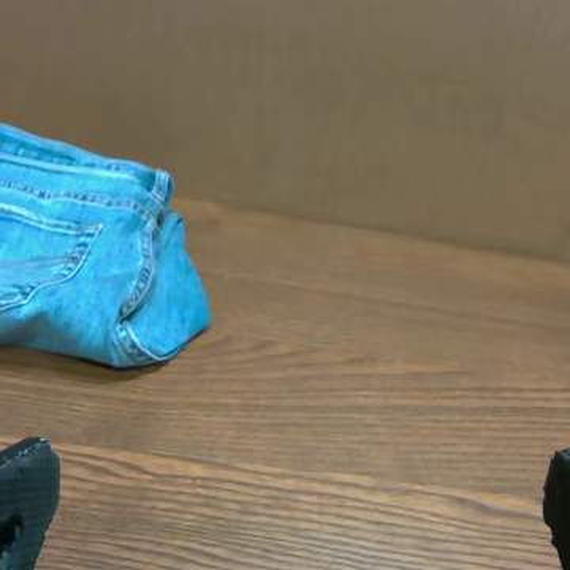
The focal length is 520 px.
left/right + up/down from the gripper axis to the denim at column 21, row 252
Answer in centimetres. left 20.4 centimetres, then down 6.7 centimetres
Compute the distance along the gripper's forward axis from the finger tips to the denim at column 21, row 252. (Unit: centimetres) 26.9 centimetres
